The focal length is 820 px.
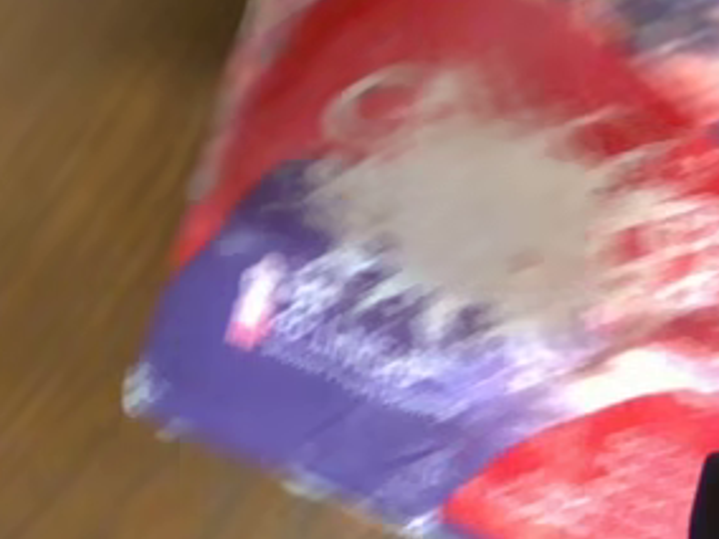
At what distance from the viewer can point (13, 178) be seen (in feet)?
0.76

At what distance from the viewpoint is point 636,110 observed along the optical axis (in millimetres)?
149

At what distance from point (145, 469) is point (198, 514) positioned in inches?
0.77

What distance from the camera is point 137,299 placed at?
0.23m

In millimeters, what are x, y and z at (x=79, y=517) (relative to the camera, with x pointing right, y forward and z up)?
(-81, 230, -71)

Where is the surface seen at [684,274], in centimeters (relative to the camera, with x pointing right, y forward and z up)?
(5.5, 14.8, -0.1)

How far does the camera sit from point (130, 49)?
0.732 ft

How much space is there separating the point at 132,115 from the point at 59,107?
0.02 m

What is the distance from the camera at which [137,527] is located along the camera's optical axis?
0.743 feet

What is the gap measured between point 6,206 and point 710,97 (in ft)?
0.60

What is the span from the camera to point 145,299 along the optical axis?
22.4cm

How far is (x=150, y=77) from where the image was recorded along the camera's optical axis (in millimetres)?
222

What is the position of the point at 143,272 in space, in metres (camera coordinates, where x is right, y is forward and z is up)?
(-0.061, 0.224, -0.001)

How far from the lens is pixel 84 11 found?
0.23 m

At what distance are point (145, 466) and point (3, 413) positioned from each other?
0.156 ft

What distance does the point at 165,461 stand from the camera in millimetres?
224
